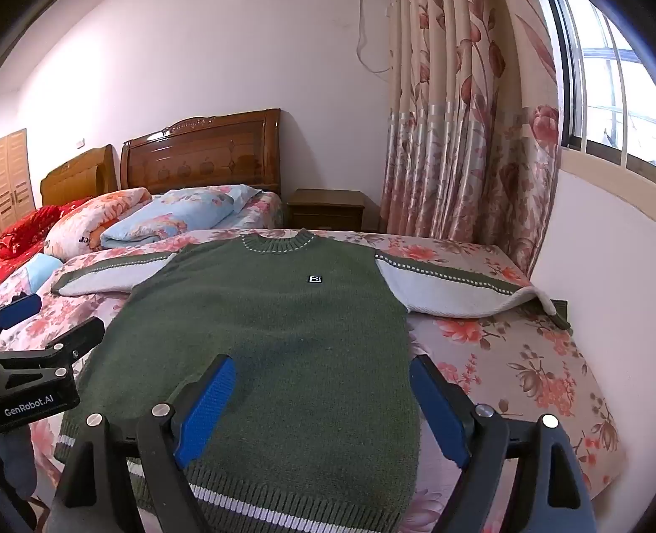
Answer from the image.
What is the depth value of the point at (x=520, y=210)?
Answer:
Depth: 45.5 cm.
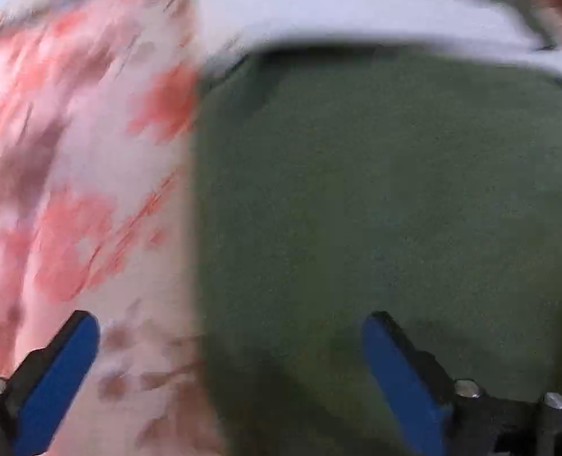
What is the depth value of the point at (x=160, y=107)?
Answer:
Depth: 19.6 cm.
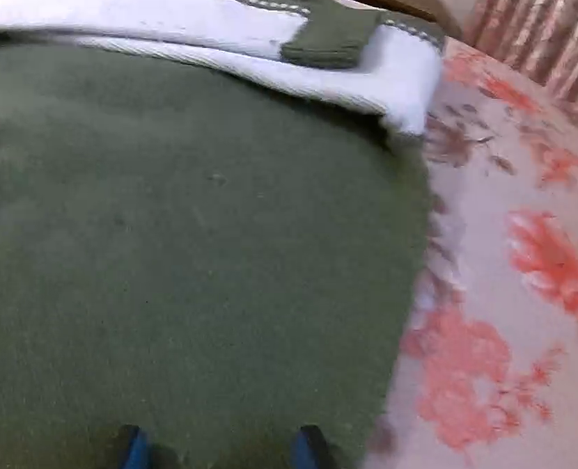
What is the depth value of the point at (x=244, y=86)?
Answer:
Depth: 22.3 cm.
